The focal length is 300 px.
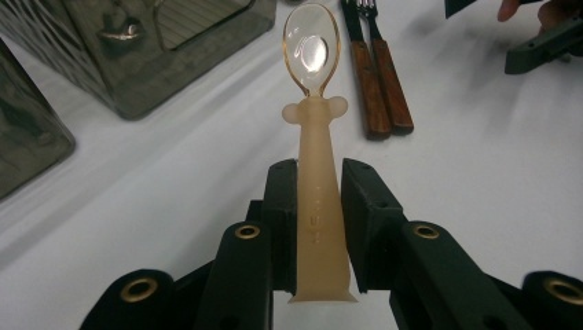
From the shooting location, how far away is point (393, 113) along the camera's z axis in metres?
0.199

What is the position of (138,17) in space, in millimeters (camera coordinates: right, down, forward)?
(-75, -72, 144)

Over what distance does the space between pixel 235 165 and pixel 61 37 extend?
0.109 metres

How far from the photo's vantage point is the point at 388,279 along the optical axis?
0.072m

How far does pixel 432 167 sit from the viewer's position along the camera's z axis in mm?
193

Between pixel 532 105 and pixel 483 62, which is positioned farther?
pixel 483 62

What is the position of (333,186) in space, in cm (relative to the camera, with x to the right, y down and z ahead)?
(1.3, 0.7, 9.2)

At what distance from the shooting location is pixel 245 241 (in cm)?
6.5

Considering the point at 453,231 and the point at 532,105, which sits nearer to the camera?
the point at 453,231

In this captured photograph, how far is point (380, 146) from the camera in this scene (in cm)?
19.6

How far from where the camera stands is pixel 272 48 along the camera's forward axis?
0.237 metres

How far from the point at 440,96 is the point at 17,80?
25.5cm

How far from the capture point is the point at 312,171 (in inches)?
3.75

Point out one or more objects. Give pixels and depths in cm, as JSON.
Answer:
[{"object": "small plastic spoon", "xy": [315, 138], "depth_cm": 10.5}]

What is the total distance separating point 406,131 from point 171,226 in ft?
0.507

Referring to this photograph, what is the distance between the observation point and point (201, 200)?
0.160 metres

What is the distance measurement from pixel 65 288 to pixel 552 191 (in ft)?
0.922
